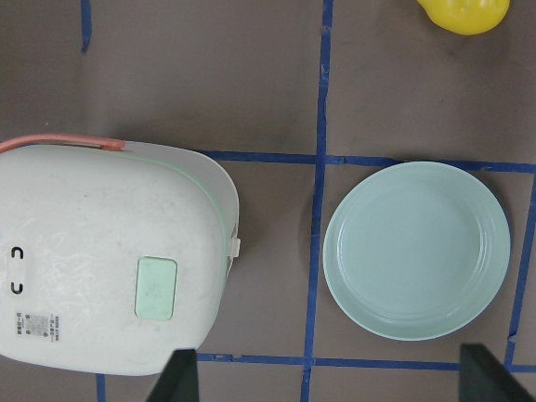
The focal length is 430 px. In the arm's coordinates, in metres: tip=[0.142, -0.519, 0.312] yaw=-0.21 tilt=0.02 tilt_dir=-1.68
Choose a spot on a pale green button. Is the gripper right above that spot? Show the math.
Pale green button: pixel (156, 273)
Where the gripper would land: (304, 212)
Error right in the image ≈ -0.107 m
Error up in the image ≈ -0.008 m
Image right, in the arm's axes = (cos(yaw), sin(yaw)) = (cos(-0.21), sin(-0.21)) = (0.978, -0.208)
Image up, in the arm's axes = (-sin(yaw), cos(yaw)) = (0.208, 0.978)
Move = error right · image right + error up · image up = -0.107 · (0.978, -0.208) + (-0.008) · (0.208, 0.978) = (-0.106, 0.014) m
Goal = tip + move = (0.142, -0.519) + (-0.106, 0.014) = (0.036, -0.505) m
Distance to move = √((-0.106)² + 0.014²) = 0.107 m
Lined up (within 0.02 m)? 0.107 ≥ 0.02, so no
